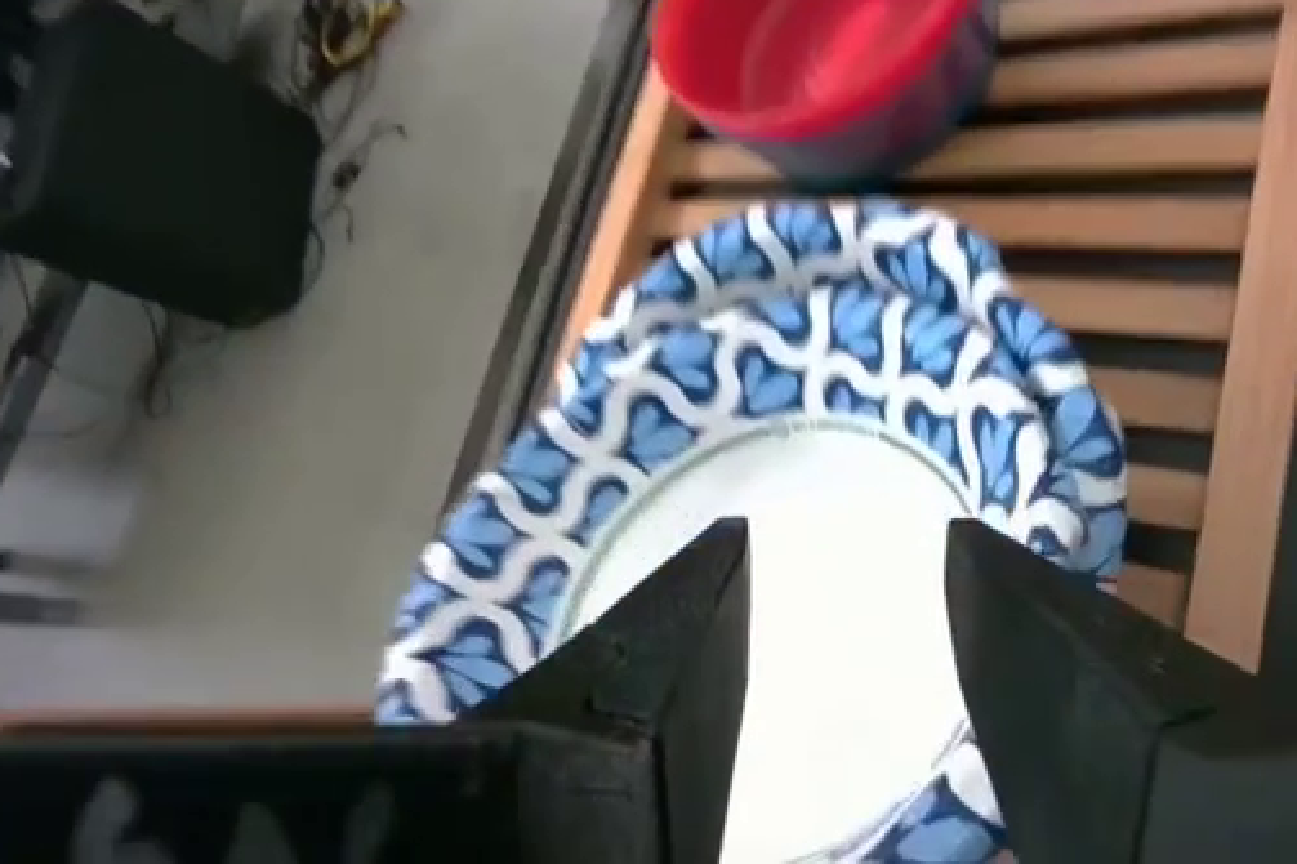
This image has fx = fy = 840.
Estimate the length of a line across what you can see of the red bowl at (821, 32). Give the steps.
Actual span ≈ 11.3 cm
Opposite edges: (653, 59), (994, 59)
Span in the image = 994 − 653 = 341 px
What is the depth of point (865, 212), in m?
0.23
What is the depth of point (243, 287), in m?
2.09
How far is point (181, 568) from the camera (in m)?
2.11
